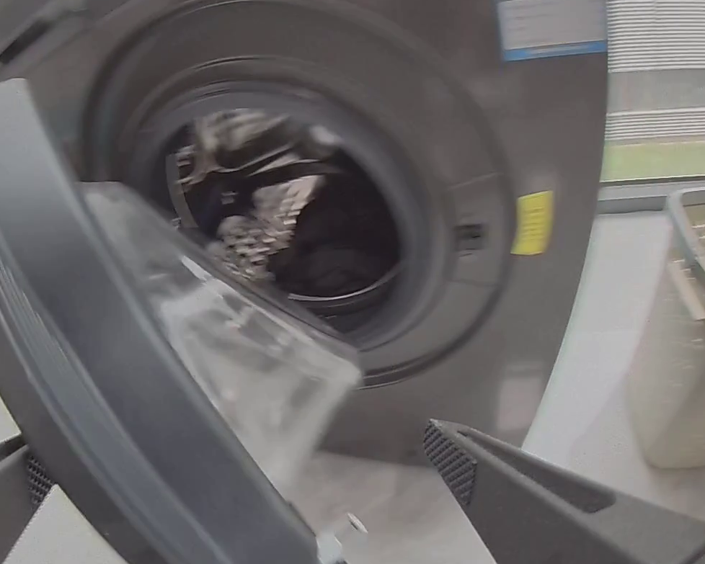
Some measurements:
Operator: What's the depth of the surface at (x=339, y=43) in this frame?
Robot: 22.3 centimeters, roughly.
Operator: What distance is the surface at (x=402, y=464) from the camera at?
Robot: 62.3 centimeters, roughly.
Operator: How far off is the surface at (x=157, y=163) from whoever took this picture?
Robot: 32.9 centimeters, roughly.
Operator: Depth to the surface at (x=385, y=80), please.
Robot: Roughly 23.8 centimeters from the viewpoint.
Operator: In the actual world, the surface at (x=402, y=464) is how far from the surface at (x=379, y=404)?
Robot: The distance is about 19.6 centimeters.
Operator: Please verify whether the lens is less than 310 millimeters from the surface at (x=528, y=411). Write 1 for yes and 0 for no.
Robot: 0
